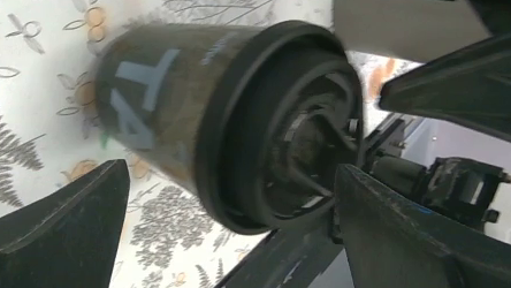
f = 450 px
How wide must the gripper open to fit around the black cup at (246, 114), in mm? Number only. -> 79
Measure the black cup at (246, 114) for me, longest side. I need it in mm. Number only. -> 119
